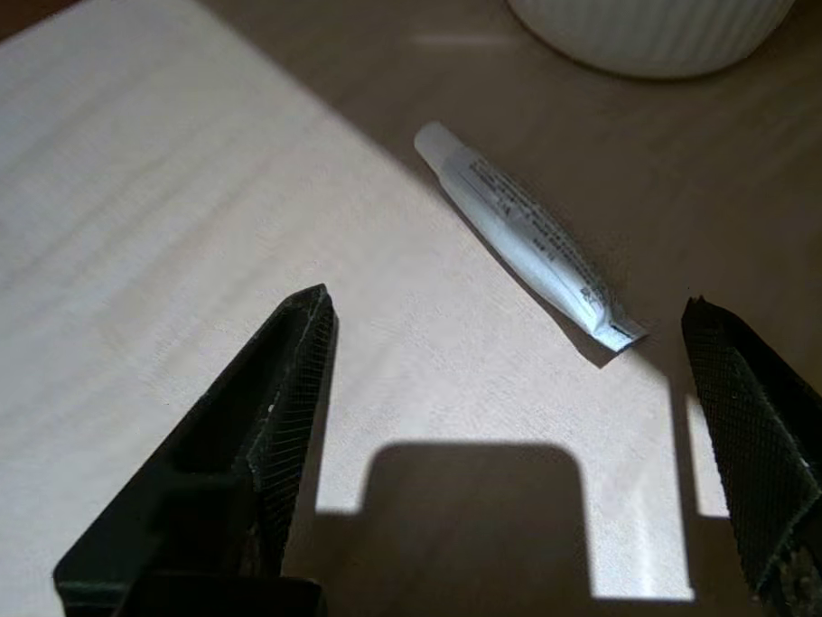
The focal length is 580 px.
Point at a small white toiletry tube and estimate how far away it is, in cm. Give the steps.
Location: (528, 235)
Endpoints: (503, 260), (551, 214)
Size in pixels = √((551 - 503)² + (260 - 214)²) = 66 px
True size ≈ 1.6 cm
Distance = focal length × true size / size in pixels = 580 × 1.6 / 66 = 14.1 cm
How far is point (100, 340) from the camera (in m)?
0.131
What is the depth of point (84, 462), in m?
0.119
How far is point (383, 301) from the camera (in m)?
0.135
